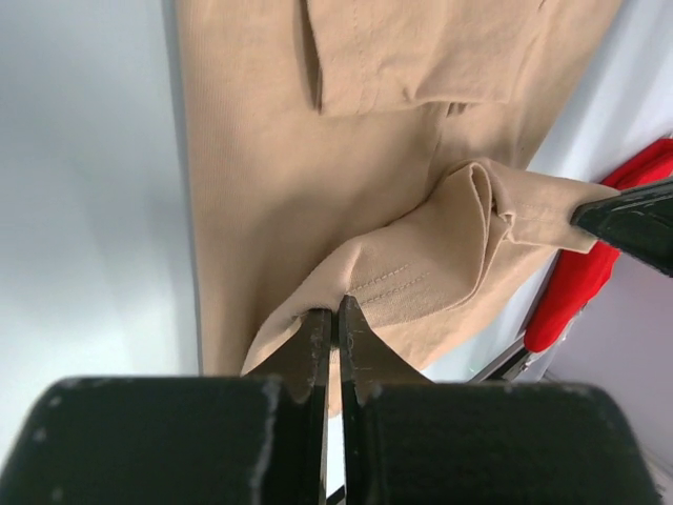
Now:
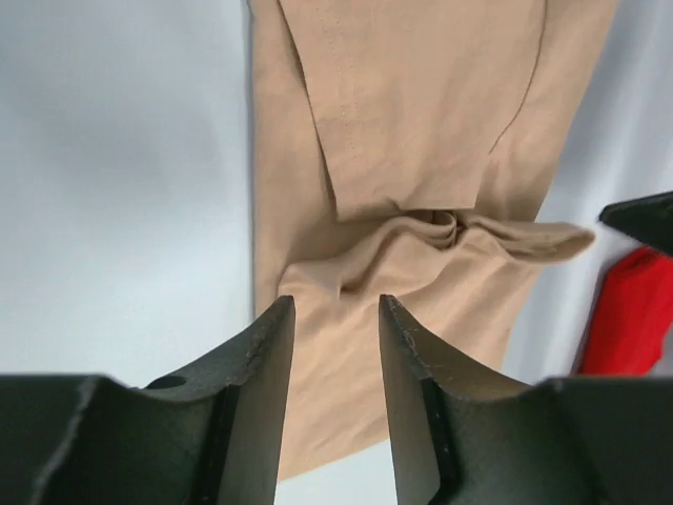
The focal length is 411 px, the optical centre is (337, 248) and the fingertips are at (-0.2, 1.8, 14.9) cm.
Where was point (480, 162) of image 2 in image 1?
[524, 31]
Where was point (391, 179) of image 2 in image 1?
[405, 46]
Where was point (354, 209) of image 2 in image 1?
[350, 96]
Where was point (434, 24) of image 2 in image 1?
out of view
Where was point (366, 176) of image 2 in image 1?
[370, 36]
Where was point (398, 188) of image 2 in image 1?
[413, 63]
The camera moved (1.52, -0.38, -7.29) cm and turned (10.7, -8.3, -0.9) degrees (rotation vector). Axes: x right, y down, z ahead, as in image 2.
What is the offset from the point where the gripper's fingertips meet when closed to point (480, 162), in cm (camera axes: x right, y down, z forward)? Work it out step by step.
Same point in image 1: (524, 31)
Lens distortion: small
With the camera's turn undone = (524, 31) rotated by (-10.7, 8.3, 0.9) degrees = (586, 112)
Parallax in x = 586 - 480 = 106 px
Pixels from centre = 586 - 337 = 249 px
Depth = (focal length * move right - pixels from centre * move ahead) / parallax = (411 * 1.52 - 249 * (-7.29)) / 106 = (624.72 - (-1815.21)) / 106 = 2439.93 / 106 = 23.0 cm
Right of the camera = (x - centre x) * depth / focal length = (480 - 337) * 23.0 / 411 = 8.0 cm
Down from the camera = (y - centre y) * depth / focal length = (162 - 248) * 23.0 / 411 = -4.8 cm
Offset = (right, down, depth) - fingertips = (8.0, -4.8, 23.0) - (-0.2, 1.8, 14.9) = (8.2, -6.6, 8.1) cm
Between the fingers? no
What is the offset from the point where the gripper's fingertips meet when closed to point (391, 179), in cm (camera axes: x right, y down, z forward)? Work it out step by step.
Same point in image 1: (405, 46)
Lens distortion: small
With the camera's turn undone = (405, 46) rotated by (-10.7, 8.3, 0.9) degrees = (464, 131)
Parallax in x = 464 - 391 = 73 px
Pixels from centre = 464 - 337 = 127 px
Depth = (focal length * move right - pixels from centre * move ahead) / parallax = (411 * 1.52 - 127 * (-7.29)) / 73 = (624.72 - (-925.83)) / 73 = 1550.55 / 73 = 21.2 cm
Right of the camera = (x - centre x) * depth / focal length = (391 - 337) * 21.2 / 411 = 2.8 cm
Down from the camera = (y - centre y) * depth / focal length = (179 - 248) * 21.2 / 411 = -3.6 cm
Offset = (right, down, depth) - fingertips = (2.8, -3.6, 21.2) - (-0.2, 1.8, 14.9) = (3.0, -5.4, 6.3) cm
Between the fingers? no
